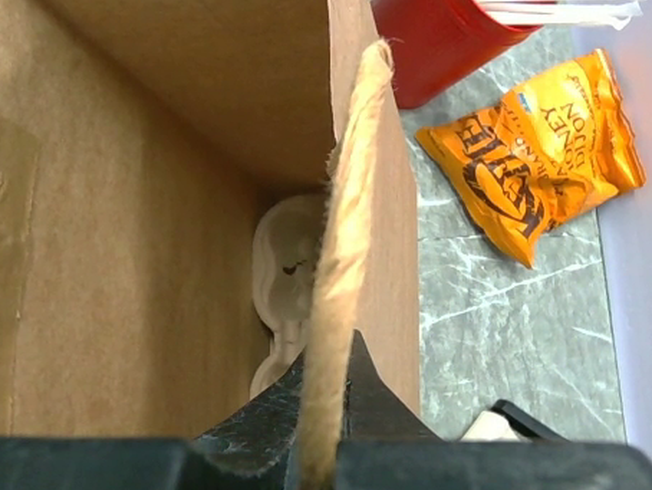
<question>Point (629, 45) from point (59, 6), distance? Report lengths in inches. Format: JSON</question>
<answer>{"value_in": 23.7}</answer>
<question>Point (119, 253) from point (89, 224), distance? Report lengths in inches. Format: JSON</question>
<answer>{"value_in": 0.9}</answer>
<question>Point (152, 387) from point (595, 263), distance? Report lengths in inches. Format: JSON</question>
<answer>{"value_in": 20.7}</answer>
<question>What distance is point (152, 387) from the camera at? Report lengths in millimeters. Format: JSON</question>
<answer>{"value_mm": 277}</answer>
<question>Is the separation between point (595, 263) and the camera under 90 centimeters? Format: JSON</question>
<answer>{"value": true}</answer>
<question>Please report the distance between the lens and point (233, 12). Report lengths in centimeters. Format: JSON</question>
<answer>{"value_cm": 22.5}</answer>
